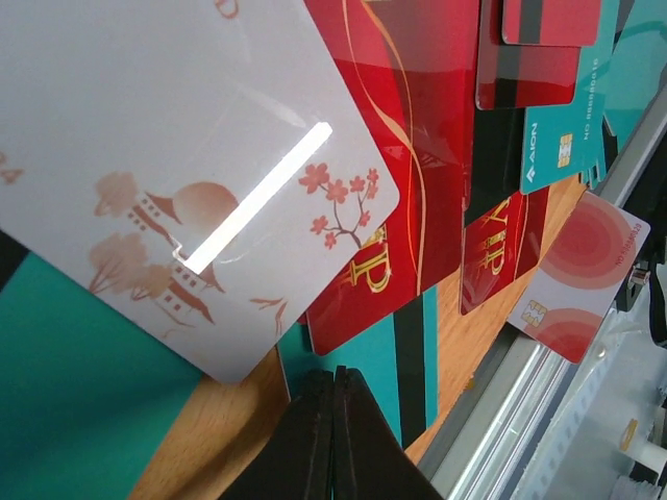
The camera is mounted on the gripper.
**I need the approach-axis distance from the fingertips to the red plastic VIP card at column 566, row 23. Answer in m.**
It's 0.063m.

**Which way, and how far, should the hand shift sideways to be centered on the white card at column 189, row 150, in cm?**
Just about 2.1cm to the left.

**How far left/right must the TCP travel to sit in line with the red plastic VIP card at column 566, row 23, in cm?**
6.6cm to the right to line up with the red plastic VIP card at column 566, row 23.

